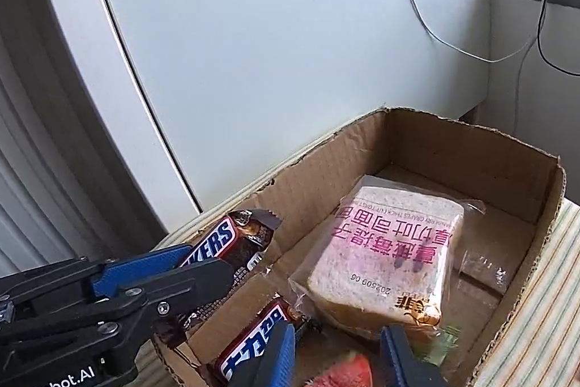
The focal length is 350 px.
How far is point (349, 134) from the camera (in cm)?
27.7
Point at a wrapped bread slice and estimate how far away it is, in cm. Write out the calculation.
Pixel: (383, 260)
Edges: (320, 241), (448, 277)
Apparent size = sqrt((448 - 320)^2 + (277 - 241)^2) = 133 px
Actual size ≈ 8.2 cm
Depth = focal length * actual size / apparent size = 350 * 8.2 / 133 = 21.6 cm
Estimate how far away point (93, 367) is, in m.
0.08
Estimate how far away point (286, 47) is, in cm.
30.9
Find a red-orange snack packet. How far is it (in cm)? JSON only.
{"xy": [341, 379], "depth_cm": 19.0}
